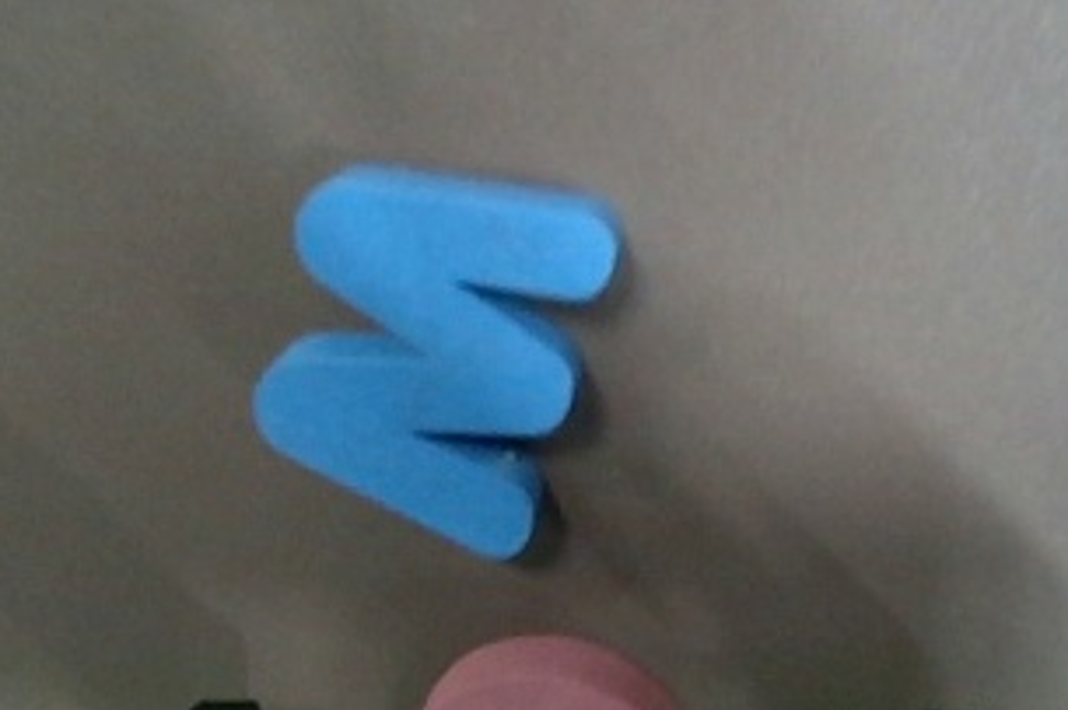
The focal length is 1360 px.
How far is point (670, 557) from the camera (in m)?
0.147
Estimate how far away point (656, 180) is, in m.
0.137
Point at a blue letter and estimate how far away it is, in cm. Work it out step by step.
Position in the image: (411, 414)
Edge pixels: (378, 497), (474, 183)
Span in the image = sqrt((474 - 378)^2 + (497 - 183)^2) = 328 px
Real span: about 3.4 cm
Distance = focal length * real span / span in the image = 1360 * 3.4 / 328 = 14.1 cm
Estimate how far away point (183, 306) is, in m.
0.142
